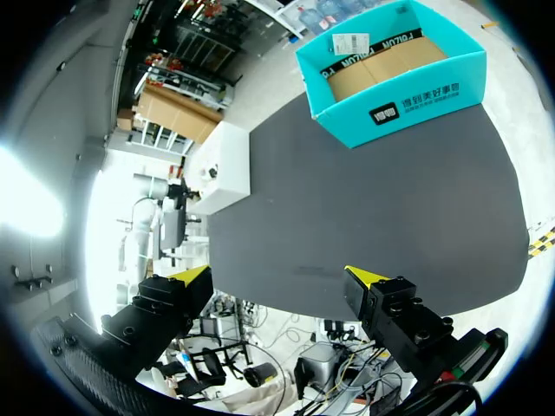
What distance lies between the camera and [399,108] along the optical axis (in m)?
0.258

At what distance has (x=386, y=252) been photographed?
32.3 centimetres

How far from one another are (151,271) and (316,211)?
445.9cm

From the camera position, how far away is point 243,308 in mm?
1837

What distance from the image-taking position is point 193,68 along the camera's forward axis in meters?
2.734

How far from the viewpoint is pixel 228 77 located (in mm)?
3683

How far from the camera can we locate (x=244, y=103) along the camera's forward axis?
2.687 m

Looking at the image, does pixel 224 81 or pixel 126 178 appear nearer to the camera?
pixel 224 81

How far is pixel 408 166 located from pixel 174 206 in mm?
887

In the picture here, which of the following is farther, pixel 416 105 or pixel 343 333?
pixel 343 333

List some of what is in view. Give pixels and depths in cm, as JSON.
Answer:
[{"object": "teal box", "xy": [391, 104], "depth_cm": 25.3}, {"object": "white shoebox", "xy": [226, 165], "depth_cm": 64.0}]

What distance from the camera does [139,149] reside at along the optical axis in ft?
12.953

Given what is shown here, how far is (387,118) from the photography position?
11.51 inches

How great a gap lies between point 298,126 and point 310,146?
3.90 inches

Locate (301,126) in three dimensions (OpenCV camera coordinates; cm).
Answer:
(7.2, -25.2, 55.1)

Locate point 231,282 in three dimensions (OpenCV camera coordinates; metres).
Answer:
(-0.205, 0.337, 0.718)

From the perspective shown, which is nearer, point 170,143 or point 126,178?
point 126,178

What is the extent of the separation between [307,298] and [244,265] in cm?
30.3
